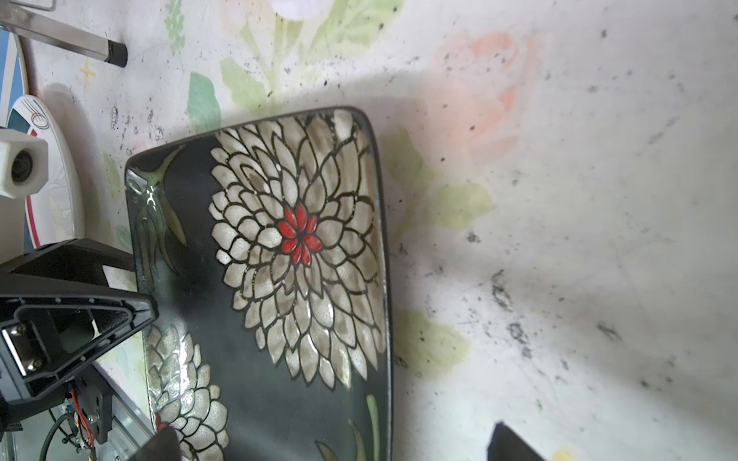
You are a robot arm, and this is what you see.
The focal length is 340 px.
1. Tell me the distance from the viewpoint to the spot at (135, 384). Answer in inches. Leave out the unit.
11
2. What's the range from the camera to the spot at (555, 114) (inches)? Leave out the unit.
5
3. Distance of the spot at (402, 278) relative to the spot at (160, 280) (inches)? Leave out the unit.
7
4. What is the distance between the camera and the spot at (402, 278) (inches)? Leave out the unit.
6
